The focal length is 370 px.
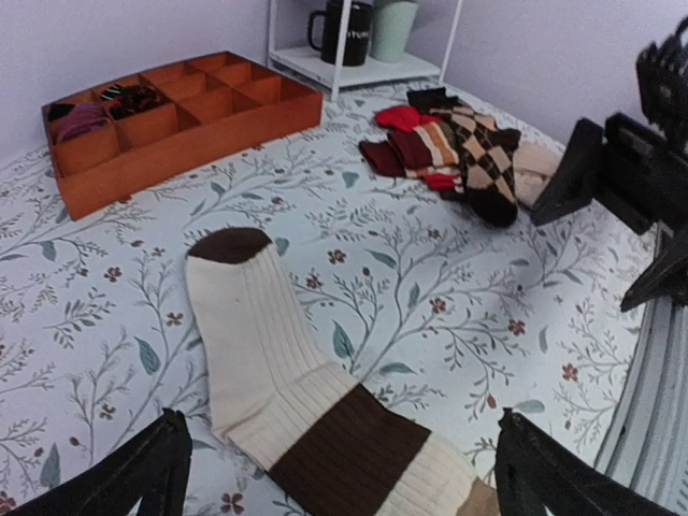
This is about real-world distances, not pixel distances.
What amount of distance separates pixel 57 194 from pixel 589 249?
0.636 meters

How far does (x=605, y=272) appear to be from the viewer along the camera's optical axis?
0.348m

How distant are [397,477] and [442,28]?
840 mm

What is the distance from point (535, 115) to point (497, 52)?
15.6 cm

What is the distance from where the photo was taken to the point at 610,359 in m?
0.265

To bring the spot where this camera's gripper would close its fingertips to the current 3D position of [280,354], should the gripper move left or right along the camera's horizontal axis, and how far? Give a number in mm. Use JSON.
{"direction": "left", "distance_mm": 41}

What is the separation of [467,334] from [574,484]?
229 mm

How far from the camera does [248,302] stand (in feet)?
0.866

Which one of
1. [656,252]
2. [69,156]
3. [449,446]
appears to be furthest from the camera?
[656,252]

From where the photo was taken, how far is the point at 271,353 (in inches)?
9.38

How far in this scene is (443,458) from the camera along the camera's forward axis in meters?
0.187

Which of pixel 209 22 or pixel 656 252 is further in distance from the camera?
pixel 209 22

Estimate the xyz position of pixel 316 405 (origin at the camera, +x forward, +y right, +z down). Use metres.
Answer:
(0.214, -0.015, 0.095)

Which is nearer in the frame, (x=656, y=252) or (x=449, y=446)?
(x=449, y=446)

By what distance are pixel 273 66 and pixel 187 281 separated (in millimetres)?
531

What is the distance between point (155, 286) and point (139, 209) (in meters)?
0.109

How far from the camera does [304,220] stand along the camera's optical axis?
1.136 ft

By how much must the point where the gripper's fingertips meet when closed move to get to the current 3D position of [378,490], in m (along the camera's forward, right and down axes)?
(0.085, 0.021, 0.084)

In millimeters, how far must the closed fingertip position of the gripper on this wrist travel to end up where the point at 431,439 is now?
129

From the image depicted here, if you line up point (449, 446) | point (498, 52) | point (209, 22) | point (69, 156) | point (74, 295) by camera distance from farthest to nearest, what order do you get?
1. point (498, 52)
2. point (209, 22)
3. point (69, 156)
4. point (74, 295)
5. point (449, 446)

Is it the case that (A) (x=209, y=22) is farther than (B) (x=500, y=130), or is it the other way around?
(A) (x=209, y=22)

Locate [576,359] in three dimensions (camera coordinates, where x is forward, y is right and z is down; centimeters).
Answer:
(26.5, 20.5, 9.3)

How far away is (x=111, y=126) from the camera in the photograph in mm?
358

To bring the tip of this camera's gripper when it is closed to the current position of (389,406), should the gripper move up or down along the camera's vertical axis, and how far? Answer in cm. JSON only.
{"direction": "down", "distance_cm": 5.1}

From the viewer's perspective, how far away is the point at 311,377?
22.6 cm

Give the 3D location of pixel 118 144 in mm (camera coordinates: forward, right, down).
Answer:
(373, -267, -130)

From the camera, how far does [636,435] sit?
0.211m
